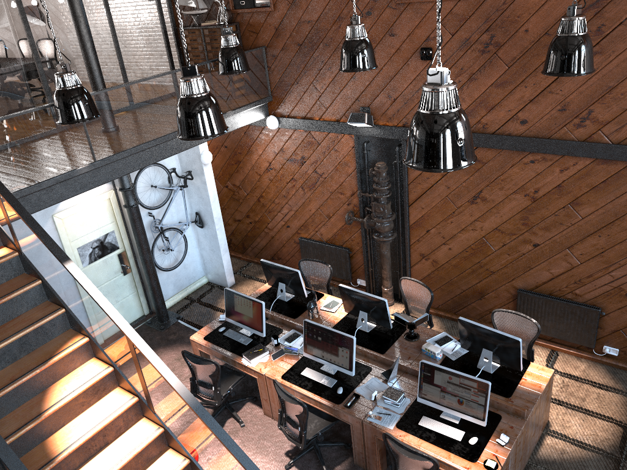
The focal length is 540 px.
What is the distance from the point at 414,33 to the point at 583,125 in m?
2.25

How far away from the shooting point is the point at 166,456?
465 cm

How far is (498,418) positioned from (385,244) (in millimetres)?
3294

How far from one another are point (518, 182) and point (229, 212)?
5450 mm

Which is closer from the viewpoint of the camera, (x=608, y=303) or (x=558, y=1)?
(x=558, y=1)

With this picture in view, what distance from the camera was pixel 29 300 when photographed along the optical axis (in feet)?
15.9

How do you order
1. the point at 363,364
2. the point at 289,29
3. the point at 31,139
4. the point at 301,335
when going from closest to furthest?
1. the point at 31,139
2. the point at 363,364
3. the point at 301,335
4. the point at 289,29

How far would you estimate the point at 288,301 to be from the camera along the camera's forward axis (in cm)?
770

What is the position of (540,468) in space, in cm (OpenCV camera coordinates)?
(239, 246, 571)

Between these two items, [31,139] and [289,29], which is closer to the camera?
[31,139]

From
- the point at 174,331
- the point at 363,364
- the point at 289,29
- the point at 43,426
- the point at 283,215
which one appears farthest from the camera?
the point at 283,215

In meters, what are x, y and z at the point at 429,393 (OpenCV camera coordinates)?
(1.17, 1.60, 5.50)

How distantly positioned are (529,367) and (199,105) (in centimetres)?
446

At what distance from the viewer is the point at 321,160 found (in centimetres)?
838

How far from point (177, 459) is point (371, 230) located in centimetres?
476

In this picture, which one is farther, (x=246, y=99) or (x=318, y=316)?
(x=246, y=99)

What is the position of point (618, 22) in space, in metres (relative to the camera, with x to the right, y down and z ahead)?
(3.02, -2.11, 5.38)

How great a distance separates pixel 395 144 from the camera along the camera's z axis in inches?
304

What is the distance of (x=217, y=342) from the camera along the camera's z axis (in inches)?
276

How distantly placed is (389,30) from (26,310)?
518 cm

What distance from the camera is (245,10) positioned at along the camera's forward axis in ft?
26.2

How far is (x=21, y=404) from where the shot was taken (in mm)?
4407

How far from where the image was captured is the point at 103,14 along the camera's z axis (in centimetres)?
795
